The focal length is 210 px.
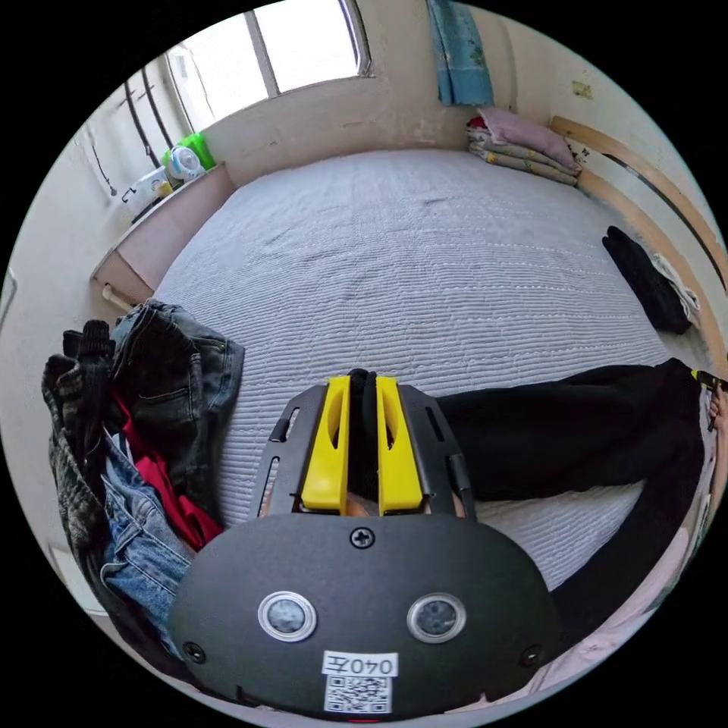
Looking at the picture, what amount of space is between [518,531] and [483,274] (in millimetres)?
392

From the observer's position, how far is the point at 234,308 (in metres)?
0.373

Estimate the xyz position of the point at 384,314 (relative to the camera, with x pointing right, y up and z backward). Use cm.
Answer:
(2.7, 8.5, -31.1)

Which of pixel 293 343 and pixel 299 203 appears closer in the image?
pixel 293 343

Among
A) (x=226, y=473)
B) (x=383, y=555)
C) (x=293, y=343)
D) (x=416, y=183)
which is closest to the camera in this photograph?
(x=383, y=555)

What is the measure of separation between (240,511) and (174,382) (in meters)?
0.187

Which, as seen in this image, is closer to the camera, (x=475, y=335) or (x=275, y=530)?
(x=275, y=530)

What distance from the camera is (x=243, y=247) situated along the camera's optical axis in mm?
495

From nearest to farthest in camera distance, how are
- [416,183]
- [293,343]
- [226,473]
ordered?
[226,473], [293,343], [416,183]

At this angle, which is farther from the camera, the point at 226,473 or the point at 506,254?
the point at 506,254

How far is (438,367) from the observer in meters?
0.261

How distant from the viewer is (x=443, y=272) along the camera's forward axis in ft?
1.104

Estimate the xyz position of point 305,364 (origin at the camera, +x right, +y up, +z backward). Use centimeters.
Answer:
(-8.5, 1.0, -29.0)

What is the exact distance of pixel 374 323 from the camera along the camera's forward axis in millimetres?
306

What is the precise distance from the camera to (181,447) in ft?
0.631

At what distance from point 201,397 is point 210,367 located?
5.1 cm

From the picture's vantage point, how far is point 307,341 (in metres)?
0.307

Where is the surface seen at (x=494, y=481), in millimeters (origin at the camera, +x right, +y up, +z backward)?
(130, -112, -175)

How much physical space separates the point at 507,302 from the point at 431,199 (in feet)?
1.415

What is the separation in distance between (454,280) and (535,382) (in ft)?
0.676

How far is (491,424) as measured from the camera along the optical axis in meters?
0.208

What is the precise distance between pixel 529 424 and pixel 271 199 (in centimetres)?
109.0

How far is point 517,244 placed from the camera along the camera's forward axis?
0.360 metres
